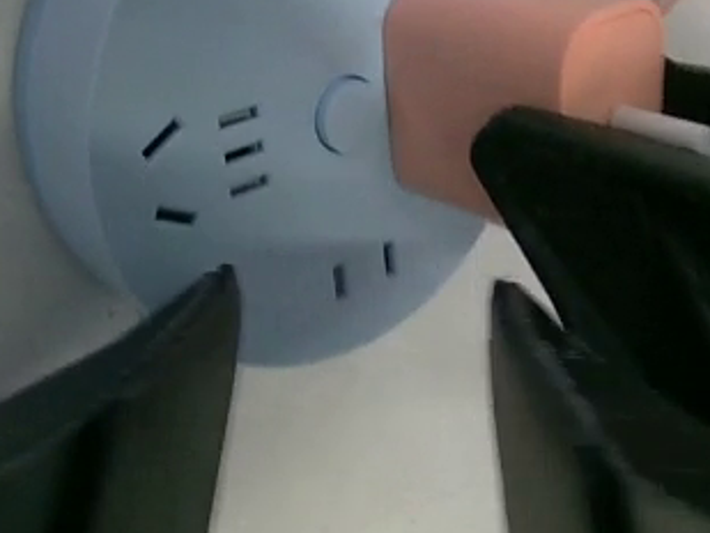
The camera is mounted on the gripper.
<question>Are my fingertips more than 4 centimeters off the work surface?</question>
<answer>yes</answer>
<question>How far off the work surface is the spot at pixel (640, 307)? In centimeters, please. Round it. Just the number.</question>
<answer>9</answer>
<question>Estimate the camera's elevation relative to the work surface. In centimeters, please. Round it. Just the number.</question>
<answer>16</answer>
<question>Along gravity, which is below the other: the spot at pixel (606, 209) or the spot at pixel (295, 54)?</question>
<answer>spot at pixel (295, 54)</answer>
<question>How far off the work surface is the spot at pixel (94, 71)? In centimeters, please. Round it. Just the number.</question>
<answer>2</answer>
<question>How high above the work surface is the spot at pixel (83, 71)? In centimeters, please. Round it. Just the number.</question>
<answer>2</answer>
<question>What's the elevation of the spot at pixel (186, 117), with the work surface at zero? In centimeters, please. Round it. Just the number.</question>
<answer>3</answer>
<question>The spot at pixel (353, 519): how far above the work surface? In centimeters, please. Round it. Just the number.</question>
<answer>0</answer>
